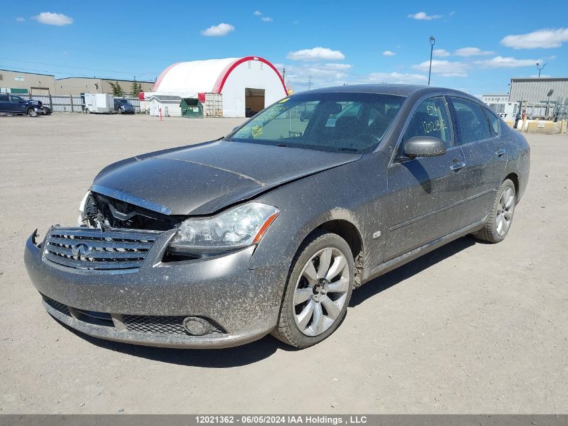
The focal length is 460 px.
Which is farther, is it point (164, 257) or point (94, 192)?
point (94, 192)

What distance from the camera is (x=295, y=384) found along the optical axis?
8.67 ft

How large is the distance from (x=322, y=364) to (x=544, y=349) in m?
1.53

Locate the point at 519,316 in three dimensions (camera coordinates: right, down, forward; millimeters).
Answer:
(1822, 800, 3518)

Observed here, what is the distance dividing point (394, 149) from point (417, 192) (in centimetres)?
40

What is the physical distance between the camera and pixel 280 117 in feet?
14.3

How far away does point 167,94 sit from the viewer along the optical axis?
49165 millimetres

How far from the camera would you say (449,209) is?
403 cm

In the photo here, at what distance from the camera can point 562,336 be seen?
127 inches

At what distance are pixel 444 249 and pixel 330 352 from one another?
2652 mm

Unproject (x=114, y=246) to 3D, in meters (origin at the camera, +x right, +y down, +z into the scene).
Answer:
(-0.97, 0.19, 2.61)

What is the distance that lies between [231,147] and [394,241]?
1.53m

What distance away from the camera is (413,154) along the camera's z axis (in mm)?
3441

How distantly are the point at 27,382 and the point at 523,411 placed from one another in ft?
9.03

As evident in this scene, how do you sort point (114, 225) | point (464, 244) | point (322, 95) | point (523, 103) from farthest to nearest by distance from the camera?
point (523, 103) → point (464, 244) → point (322, 95) → point (114, 225)

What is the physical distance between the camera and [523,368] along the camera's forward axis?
2.84 metres

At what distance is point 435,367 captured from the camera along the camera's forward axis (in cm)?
282

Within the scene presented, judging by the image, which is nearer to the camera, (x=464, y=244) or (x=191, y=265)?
(x=191, y=265)

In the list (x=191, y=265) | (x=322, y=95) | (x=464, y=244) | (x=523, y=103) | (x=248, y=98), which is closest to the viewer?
(x=191, y=265)

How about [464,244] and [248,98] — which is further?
[248,98]

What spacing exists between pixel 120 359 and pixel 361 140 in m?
2.31

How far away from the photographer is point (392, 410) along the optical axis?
2437 millimetres

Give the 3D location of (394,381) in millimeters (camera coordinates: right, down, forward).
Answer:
(651, 993, 2677)
